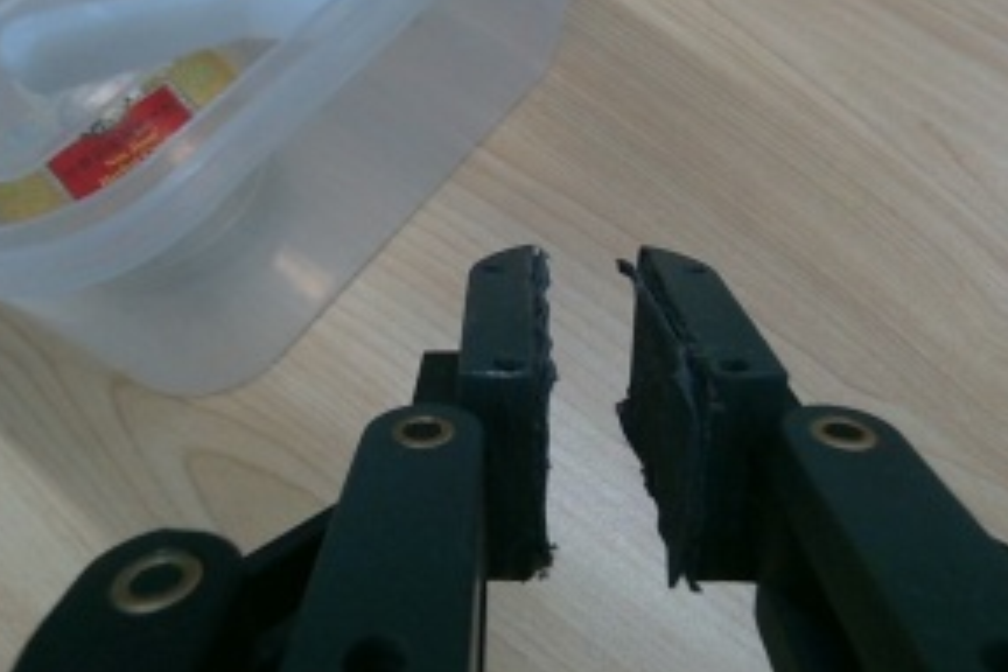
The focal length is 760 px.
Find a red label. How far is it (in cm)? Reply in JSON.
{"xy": [106, 152], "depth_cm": 19.5}
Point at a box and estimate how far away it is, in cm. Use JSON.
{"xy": [183, 267], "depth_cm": 21.3}
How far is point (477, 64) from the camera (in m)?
0.247
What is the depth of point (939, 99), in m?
0.261
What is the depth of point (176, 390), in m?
0.199
